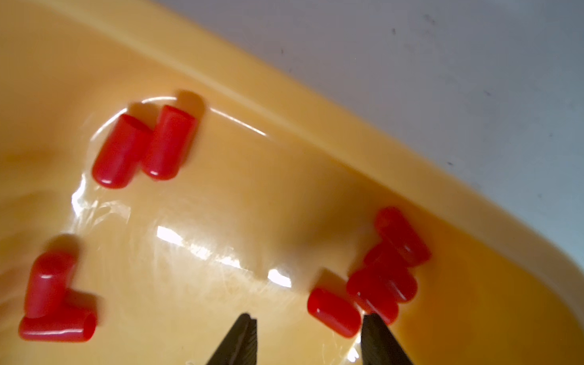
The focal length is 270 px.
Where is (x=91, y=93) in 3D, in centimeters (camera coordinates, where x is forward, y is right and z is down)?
(8.6, -6.2, -2.6)

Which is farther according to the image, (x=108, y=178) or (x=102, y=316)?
(x=102, y=316)

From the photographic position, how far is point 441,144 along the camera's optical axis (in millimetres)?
99

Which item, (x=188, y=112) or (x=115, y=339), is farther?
(x=115, y=339)

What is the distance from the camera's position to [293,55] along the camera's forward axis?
3.56 inches

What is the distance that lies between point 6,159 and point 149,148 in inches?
1.59

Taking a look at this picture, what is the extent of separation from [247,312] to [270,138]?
2.76 inches

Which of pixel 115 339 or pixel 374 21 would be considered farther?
pixel 115 339

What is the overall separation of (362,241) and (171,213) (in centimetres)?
7.6

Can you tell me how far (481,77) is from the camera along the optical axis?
9.2 centimetres

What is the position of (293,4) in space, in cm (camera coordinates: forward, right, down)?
(8.6, 0.1, -5.4)

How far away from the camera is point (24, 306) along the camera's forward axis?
11.3cm

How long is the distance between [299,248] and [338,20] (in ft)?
0.261

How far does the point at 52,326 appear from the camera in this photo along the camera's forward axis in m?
0.114

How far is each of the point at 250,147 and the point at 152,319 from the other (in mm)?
83

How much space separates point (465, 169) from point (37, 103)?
0.144m

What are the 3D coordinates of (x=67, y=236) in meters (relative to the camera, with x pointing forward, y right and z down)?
(0.107, -0.085, 0.019)

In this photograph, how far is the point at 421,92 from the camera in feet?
0.307

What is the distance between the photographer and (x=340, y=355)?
0.406 feet

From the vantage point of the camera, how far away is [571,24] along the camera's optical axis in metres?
0.086

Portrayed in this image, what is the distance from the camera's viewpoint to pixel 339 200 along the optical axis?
104 mm
